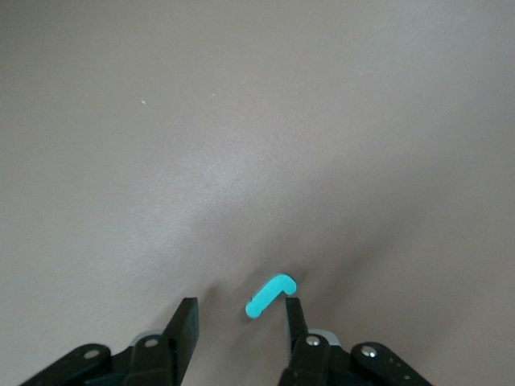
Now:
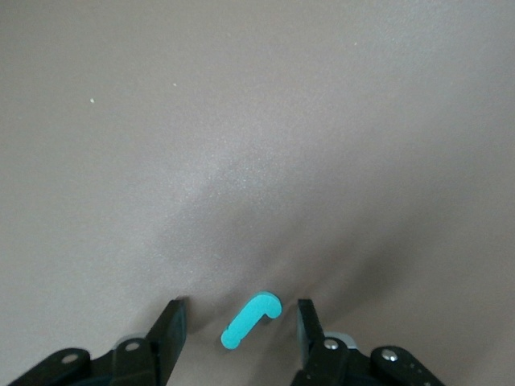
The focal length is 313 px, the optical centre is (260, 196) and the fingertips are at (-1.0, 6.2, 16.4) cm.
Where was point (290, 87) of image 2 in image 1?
[307, 103]
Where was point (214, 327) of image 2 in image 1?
[239, 301]
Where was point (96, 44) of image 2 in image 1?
[150, 56]
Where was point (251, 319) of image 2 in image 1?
[271, 294]
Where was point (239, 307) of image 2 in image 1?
[260, 285]
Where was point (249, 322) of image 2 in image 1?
[269, 297]
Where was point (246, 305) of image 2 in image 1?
[266, 283]
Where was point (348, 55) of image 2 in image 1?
[355, 82]
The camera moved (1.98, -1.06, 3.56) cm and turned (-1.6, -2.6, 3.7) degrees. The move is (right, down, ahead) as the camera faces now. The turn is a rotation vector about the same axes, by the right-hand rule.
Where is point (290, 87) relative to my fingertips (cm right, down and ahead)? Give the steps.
Match in image 1: (307, 103)
Lens distortion: small
Corrected for the turn = (307, 103) rotated by (1.6, 2.6, -3.7) degrees = (316, 89)
Shift in x = 316 − 290 = 26 px
Pixels from centre = 316 − 260 = 56 px
Depth = (focal length × move right − pixels from centre × move ahead) ÷ shift = (313 × 1.98 − 56 × 3.56) ÷ 26 = (619.74 − 199.36) ÷ 26 = 420.38 ÷ 26 = 16.2 cm
Right of the camera = (x − centre x) × depth ÷ focal length = (290 − 260) × 16.2 ÷ 313 = 1.6 cm
Down from the camera = (y − centre y) × depth ÷ focal length = (87 − 196) × 16.2 ÷ 313 = -5.6 cm
Offset = (right, down, depth) − fingertips = (1.6, -5.6, 16.2) − (-1.0, 6.2, 16.4) = (2.6, -11.8, -0.2) cm
Is that point where the fingertips would close? no
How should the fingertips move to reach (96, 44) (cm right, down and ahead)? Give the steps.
Match in image 1: (150, 56)
Lens distortion: small
Corrected for the turn = (150, 56) rotated by (1.6, 2.6, -3.7) degrees = (155, 55)
Shift in x = 155 − 96 = 59 px
Pixels from centre = 155 − 260 = -105 px
Depth = (focal length × move right − pixels from centre × move ahead) ÷ shift = (313 × 1.98 − (-105) × 3.56) ÷ 59 = (619.74 − (-373.8)) ÷ 59 = 993.54 ÷ 59 = 16.8 cm
Right of the camera ≈ -8.9 cm
Down from the camera ≈ -8.3 cm
Offset = (right, down, depth) − fingertips = (-8.9, -8.3, 16.8) − (-1.0, 6.2, 16.4) = (-7.9, -14.5, 0.4) cm
Is that point where the fingertips would close? no
